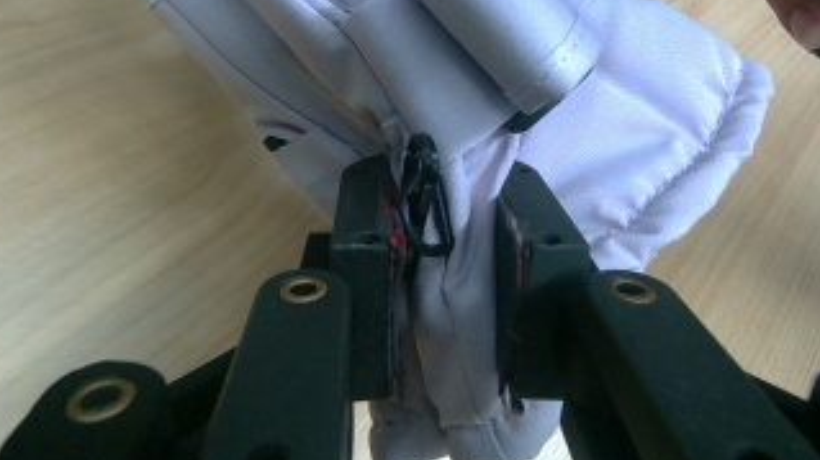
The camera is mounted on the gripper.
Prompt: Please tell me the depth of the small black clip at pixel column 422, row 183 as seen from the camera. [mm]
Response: 86 millimetres

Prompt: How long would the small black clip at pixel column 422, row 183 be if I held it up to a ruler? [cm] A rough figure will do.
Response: 2 centimetres

